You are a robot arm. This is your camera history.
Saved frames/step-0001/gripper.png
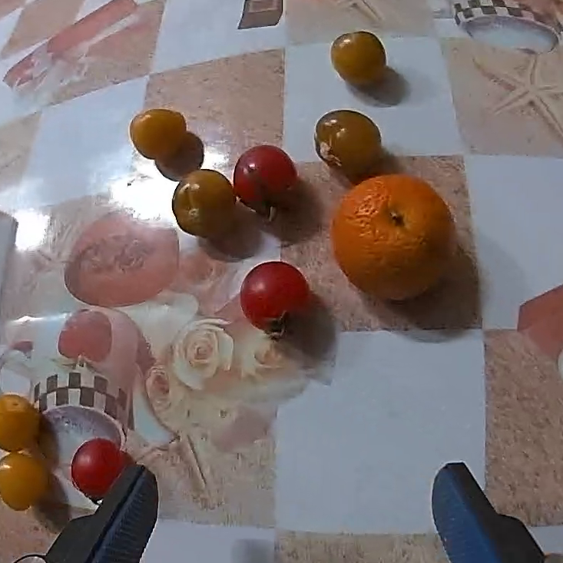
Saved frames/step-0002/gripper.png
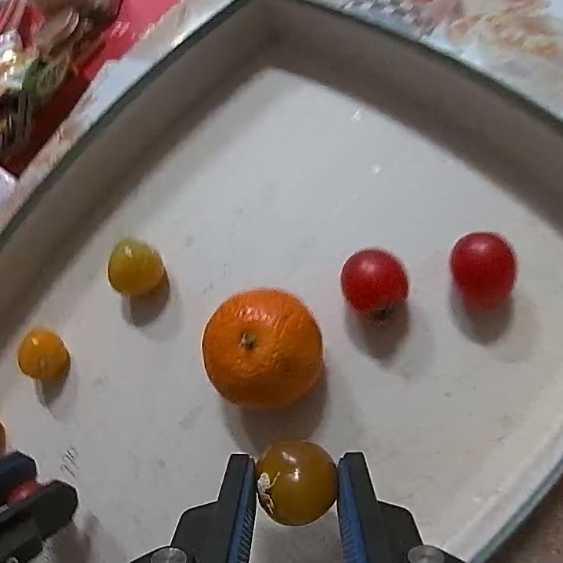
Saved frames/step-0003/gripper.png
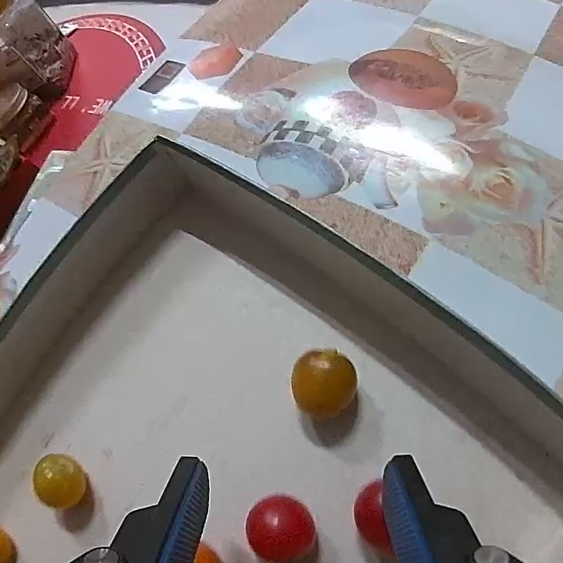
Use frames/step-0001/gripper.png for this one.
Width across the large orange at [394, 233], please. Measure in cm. 3.6
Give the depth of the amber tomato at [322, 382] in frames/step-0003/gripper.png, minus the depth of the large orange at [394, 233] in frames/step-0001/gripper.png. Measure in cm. 2.4
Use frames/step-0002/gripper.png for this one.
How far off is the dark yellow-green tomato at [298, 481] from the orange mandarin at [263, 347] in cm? 3.8
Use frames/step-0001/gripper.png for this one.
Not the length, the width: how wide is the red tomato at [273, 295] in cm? 2.1
